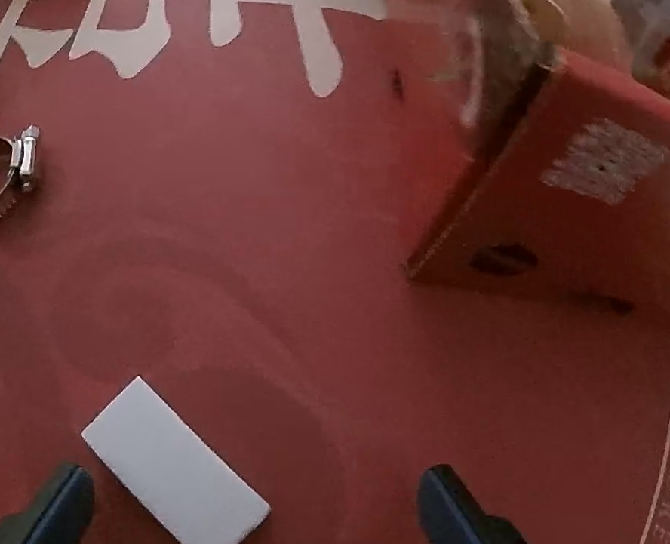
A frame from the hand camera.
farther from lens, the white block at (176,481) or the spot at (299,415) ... The spot at (299,415)
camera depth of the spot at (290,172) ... 0.16 metres
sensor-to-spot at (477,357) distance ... 0.14 metres
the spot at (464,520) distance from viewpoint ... 0.08 metres
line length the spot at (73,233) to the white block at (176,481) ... 0.09 metres
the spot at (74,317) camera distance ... 0.13 metres
